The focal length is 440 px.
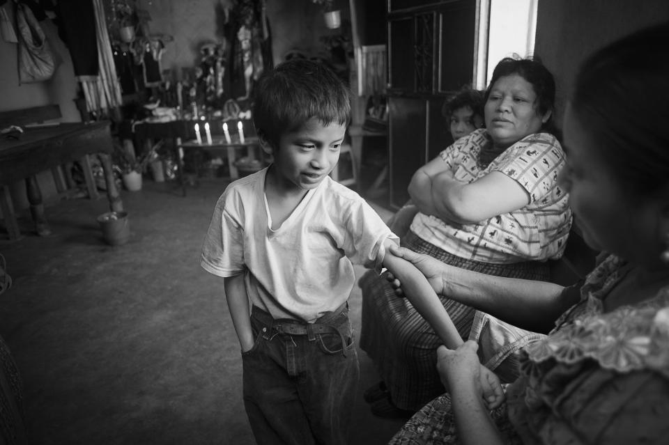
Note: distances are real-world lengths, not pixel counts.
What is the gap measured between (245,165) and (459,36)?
3785 mm

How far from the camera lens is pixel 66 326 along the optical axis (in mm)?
2871

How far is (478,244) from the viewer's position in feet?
5.90

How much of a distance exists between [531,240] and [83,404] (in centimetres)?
223

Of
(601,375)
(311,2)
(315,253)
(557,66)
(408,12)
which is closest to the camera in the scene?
(601,375)

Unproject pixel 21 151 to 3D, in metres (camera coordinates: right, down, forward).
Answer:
(-2.30, -0.52, 3.24)

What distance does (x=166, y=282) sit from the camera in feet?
11.3

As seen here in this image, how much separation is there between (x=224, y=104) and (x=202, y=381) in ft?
16.8

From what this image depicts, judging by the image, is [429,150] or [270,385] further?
[429,150]

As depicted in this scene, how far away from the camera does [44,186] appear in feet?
18.5

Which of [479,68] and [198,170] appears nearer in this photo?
[479,68]

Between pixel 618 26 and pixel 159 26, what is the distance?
672 cm

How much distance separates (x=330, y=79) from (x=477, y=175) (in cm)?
104

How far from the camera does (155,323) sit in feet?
9.46

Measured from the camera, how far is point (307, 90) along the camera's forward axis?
1137 mm

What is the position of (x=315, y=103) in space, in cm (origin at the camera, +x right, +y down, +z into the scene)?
(-5, -30, 113)

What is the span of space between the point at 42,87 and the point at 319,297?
6.30 meters

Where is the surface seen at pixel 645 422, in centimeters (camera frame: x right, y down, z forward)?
(38, 24, 53)

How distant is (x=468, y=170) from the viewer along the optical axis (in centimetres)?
204

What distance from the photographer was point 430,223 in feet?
6.52

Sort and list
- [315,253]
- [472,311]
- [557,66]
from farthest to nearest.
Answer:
[557,66], [472,311], [315,253]

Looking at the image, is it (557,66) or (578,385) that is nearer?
(578,385)

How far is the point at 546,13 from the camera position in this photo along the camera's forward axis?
2.13 meters
